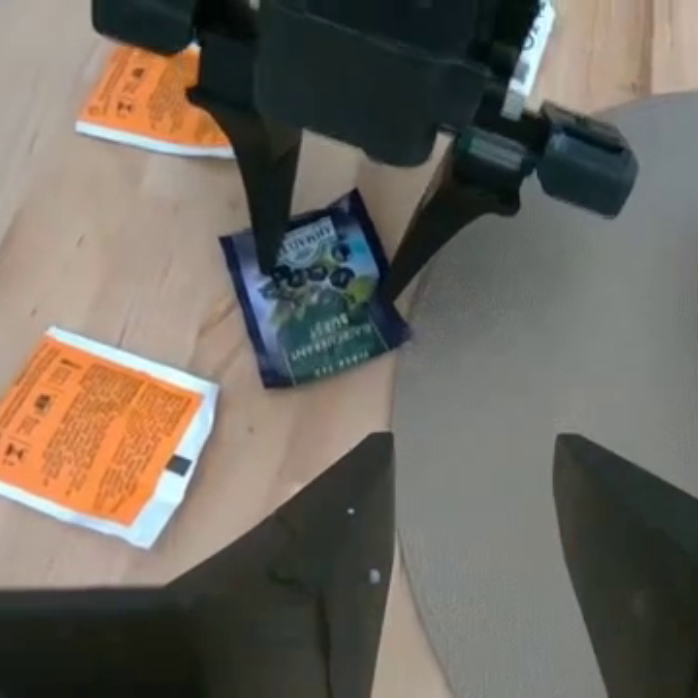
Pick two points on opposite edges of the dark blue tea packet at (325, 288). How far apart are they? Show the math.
True size: about 6.3 cm
Edge pixels: (244, 317), (387, 267)
Size in pixels = sqrt((387 - 244)^2 + (317 - 267)^2) = 151 px
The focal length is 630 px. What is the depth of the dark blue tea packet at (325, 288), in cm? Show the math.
Depth = focal length * true size / size in pixels = 630 * 6.3 / 151 = 26.3 cm
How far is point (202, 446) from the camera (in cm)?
23.5
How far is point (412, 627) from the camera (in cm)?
22.5
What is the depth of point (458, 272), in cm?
27.6
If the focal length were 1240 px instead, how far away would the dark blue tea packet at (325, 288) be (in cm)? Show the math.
Depth = focal length * true size / size in pixels = 1240 * 6.3 / 151 = 51.7 cm
